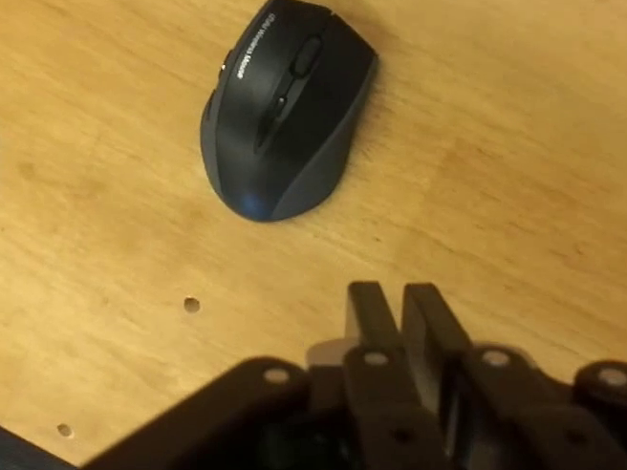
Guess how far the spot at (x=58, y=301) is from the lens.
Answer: The camera is 15.9 inches from the spot at (x=58, y=301).
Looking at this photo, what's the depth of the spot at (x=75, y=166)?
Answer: Close to 14.5 inches.
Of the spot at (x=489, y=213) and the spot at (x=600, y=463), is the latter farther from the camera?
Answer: No
